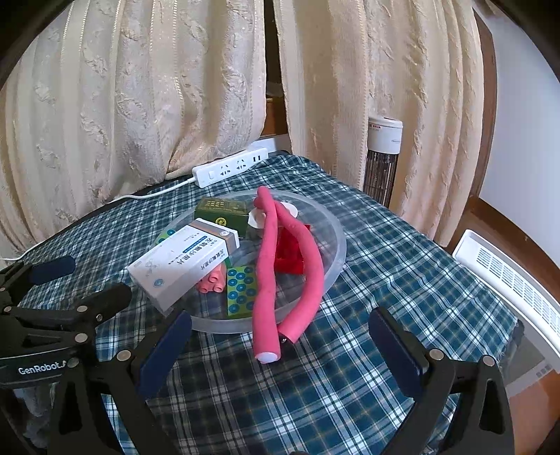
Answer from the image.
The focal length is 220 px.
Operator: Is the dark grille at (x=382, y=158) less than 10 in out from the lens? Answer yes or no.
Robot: No.
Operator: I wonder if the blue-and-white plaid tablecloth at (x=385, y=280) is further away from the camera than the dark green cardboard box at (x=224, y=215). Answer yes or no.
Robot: No.
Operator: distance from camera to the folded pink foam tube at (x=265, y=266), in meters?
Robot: 0.183 m.
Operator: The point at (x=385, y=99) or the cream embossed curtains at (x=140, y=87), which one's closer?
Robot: That's the cream embossed curtains at (x=140, y=87).
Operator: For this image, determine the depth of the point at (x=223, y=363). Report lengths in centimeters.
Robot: 15.5 cm from the camera.
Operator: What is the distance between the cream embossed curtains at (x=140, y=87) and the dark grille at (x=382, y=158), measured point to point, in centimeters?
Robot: About 63.6 cm.
